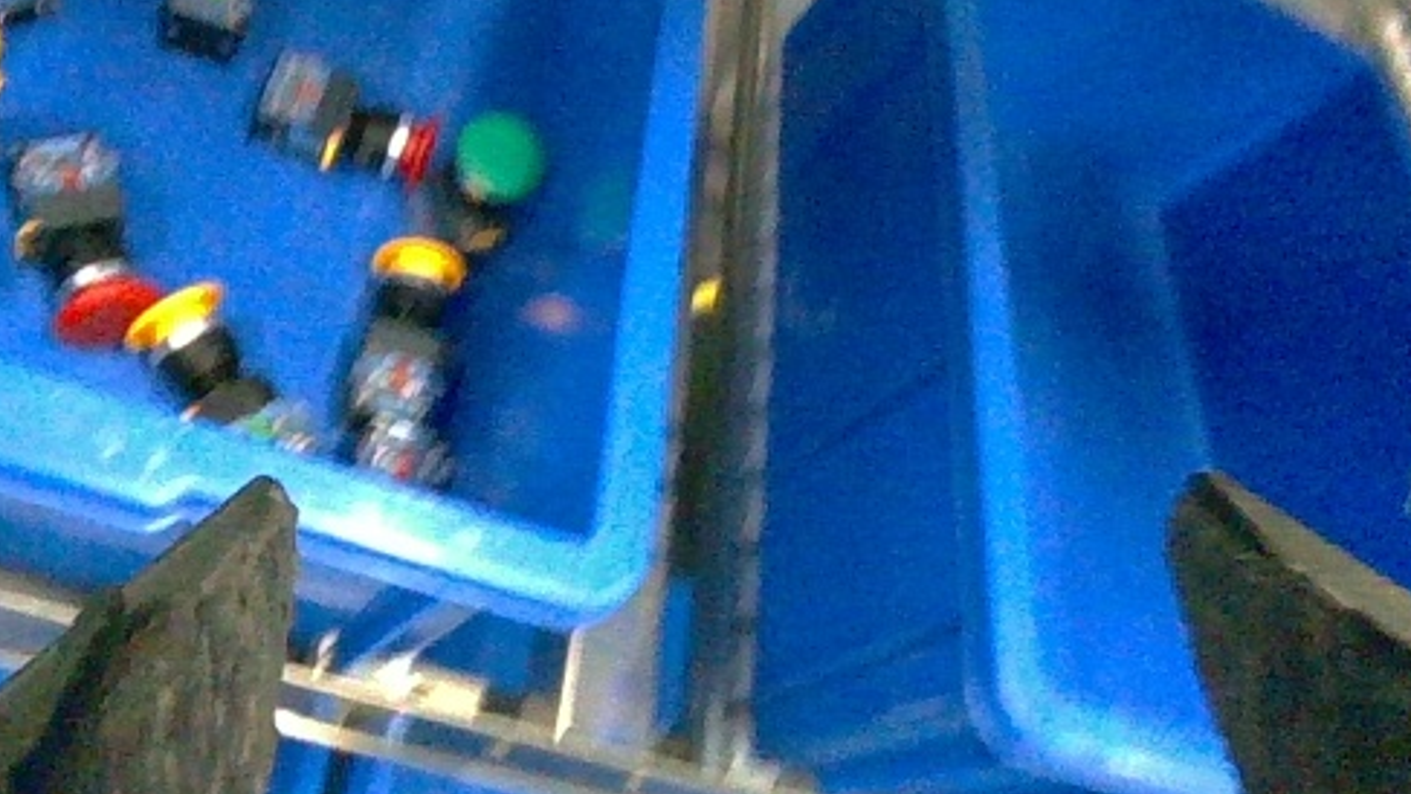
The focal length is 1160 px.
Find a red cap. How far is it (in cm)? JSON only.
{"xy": [94, 320], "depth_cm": 38.5}
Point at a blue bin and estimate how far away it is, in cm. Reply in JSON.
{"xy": [1119, 241], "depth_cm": 75.1}
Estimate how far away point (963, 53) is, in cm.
49.7
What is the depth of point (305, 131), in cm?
48.2
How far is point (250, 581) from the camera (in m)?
0.088
